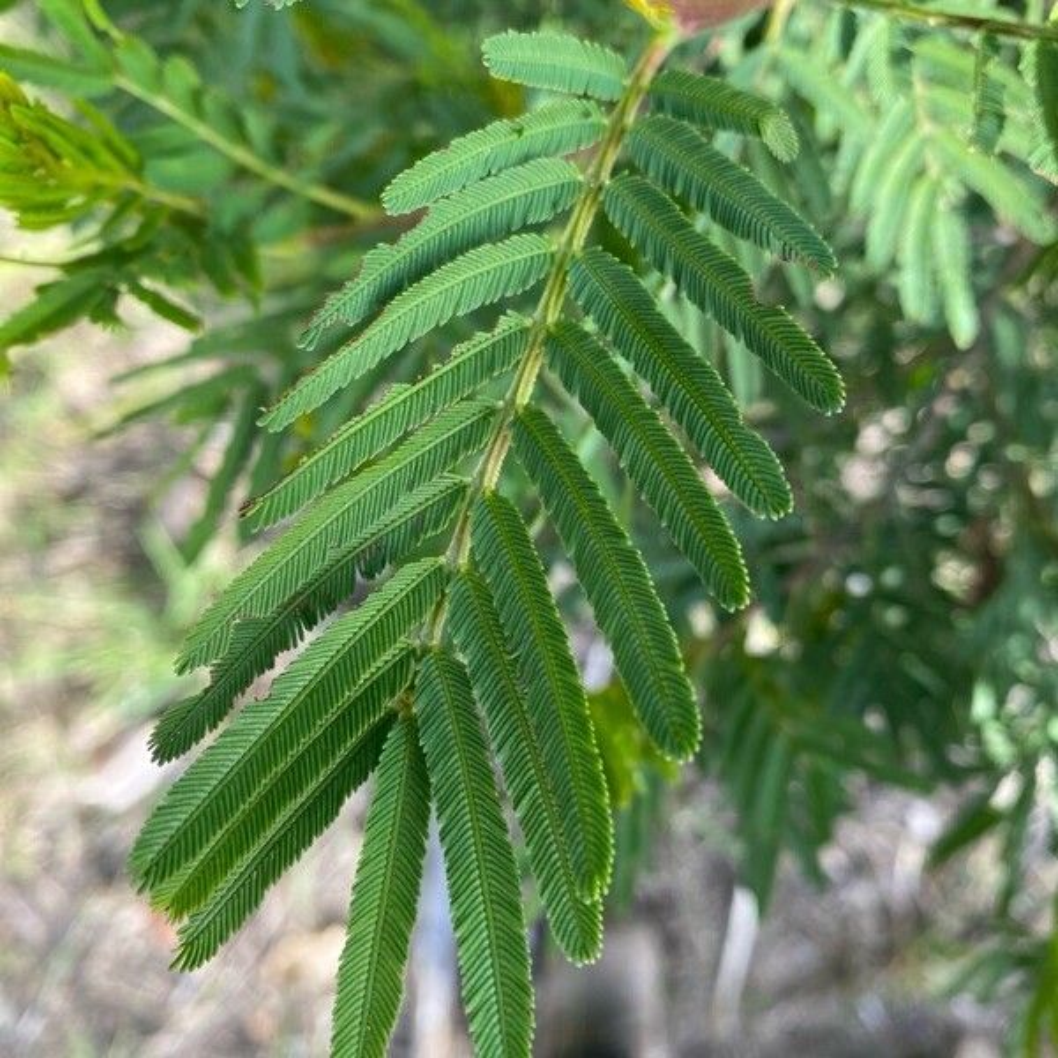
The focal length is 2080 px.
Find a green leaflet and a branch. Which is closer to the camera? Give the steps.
Green leaflet: at (547, 683), depth: about 21.6 cm
Branch: at (253, 157), depth: about 31.9 cm
Compare the depths: 21.6 < 31.9
Answer: green leaflet
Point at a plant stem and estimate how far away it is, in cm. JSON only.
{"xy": [554, 300], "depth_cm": 23.8}
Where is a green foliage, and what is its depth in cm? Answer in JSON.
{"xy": [484, 556], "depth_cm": 22.6}
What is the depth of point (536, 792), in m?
0.212
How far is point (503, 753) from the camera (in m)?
0.216
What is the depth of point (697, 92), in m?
0.245
